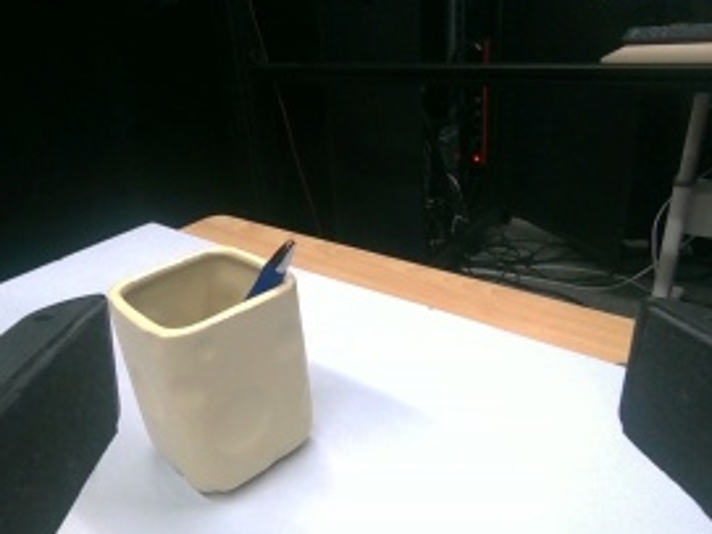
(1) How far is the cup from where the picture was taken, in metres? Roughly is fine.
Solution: 0.3 m
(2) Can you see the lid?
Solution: No
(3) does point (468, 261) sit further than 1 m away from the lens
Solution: Yes
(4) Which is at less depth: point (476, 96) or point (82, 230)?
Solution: Point (82, 230)
